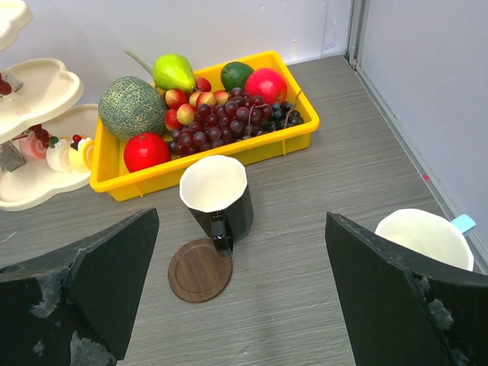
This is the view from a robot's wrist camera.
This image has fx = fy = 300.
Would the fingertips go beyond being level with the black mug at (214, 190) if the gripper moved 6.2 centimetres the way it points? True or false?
false
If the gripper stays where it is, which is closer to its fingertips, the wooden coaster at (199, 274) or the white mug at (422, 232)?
the white mug
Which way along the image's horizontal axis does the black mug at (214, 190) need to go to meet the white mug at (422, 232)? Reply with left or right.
right
